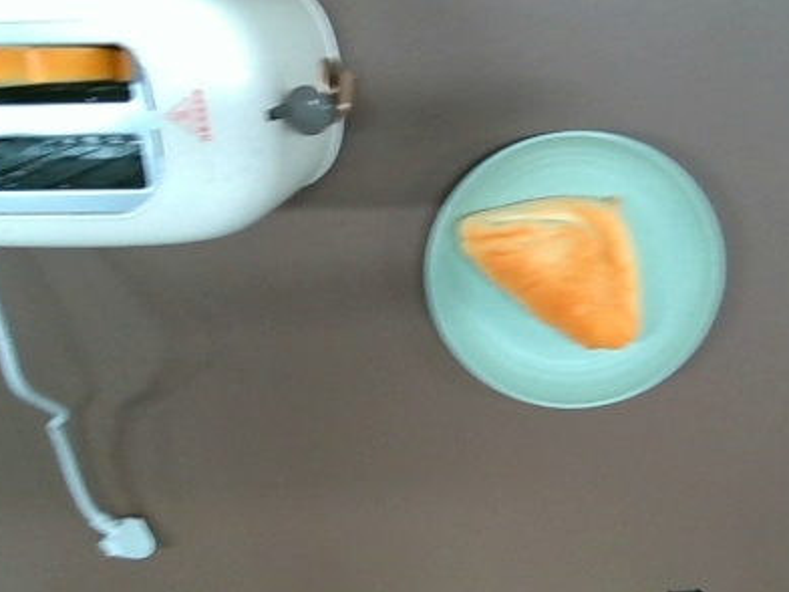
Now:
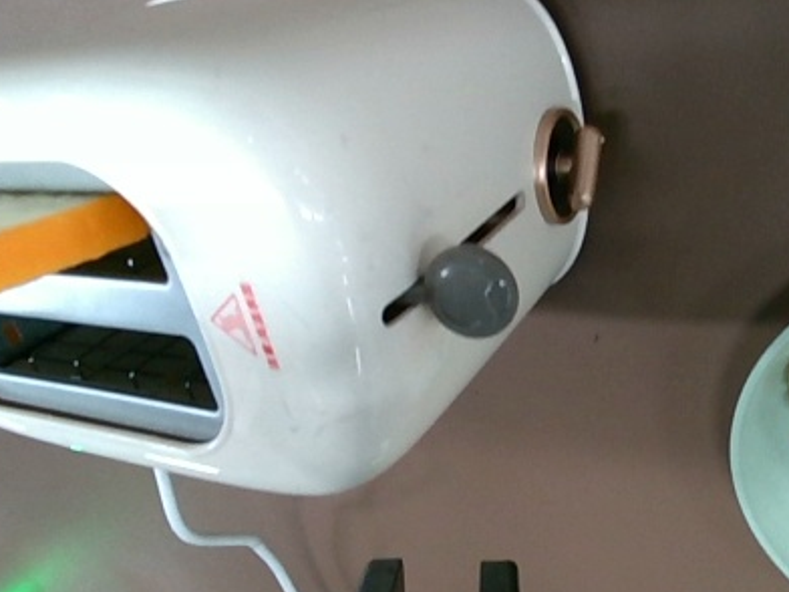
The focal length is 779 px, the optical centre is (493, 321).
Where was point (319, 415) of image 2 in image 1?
[228, 168]
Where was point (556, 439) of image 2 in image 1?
[311, 305]
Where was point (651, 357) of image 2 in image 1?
[375, 233]
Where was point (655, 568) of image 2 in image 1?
[380, 397]
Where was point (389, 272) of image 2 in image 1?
[271, 94]
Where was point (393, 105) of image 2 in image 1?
[263, 21]
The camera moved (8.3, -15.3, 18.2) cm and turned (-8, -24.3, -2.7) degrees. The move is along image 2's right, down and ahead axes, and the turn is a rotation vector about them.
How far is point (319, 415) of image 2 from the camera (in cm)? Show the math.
Same point in image 1: (228, 168)
Lens distortion: small
Without the rotation = (228, 168) rotated by (8, 24.3, 2.7) degrees = (575, 56)
Disparity in y = 56 - 415 = -359 px
Pixels from centre = 56 - 321 = -265 px
Depth = (focal length × move down - pixels from centre × move ahead) / disparity = (779 × (-15.3) - (-265) × 18.2) / (-359) = (-11918.7 - (-4823)) / (-359) = -7095.7 / (-359) = 19.8 cm
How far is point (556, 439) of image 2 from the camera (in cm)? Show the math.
Same point in image 1: (311, 305)
Lens distortion: small
Without the rotation = (311, 305) rotated by (8, 24.3, 2.7) degrees = (650, 193)
Disparity in y = 193 - 439 = -246 px
Pixels from centre = 193 - 321 = -128 px
Depth = (focal length × move down - pixels from centre × move ahead) / disparity = (779 × (-15.3) - (-128) × 18.2) / (-246) = (-11918.7 - (-2329.6)) / (-246) = -9589.1 / (-246) = 39.0 cm
